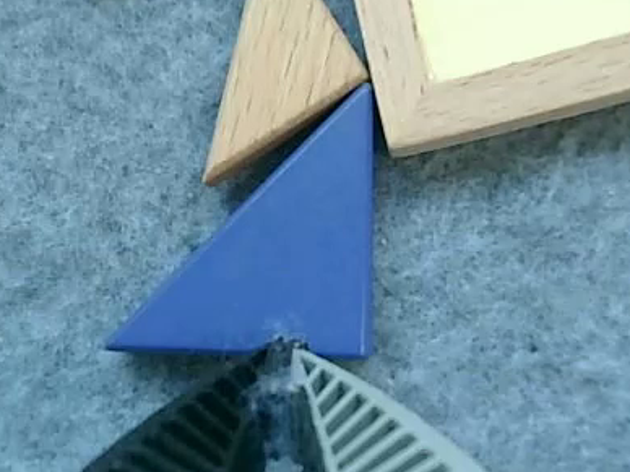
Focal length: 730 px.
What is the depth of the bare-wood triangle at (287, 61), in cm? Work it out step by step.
True span ~ 2.3 cm
Opposite edges: (235, 49), (365, 81)
Apparent span = sqrt((365 - 235)**2 + (81 - 49)**2) = 134 px
Distance = focal length * true span / apparent span = 730 * 2.3 / 134 = 12.5 cm
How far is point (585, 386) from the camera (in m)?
0.123
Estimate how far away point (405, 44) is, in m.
0.122
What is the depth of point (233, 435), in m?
0.105
